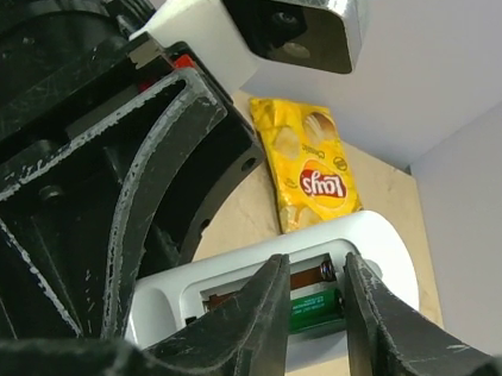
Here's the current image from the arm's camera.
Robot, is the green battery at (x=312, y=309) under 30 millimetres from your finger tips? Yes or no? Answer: yes
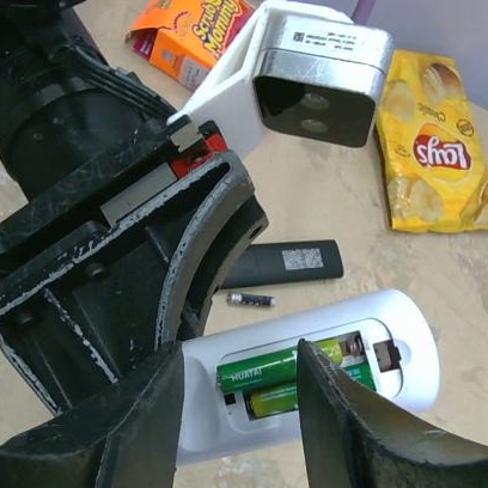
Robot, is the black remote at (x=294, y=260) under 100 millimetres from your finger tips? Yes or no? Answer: no
